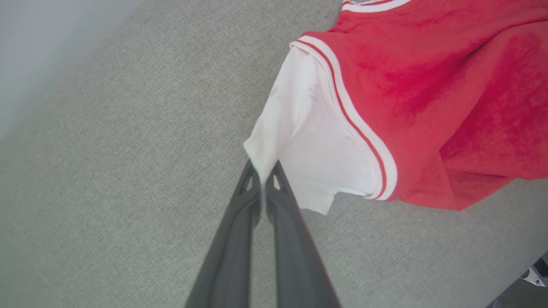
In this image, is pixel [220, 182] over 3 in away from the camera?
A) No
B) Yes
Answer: B
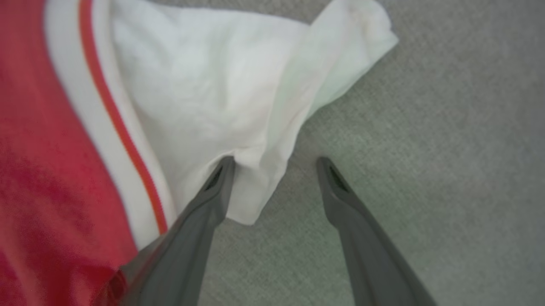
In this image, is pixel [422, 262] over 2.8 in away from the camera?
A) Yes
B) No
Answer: A
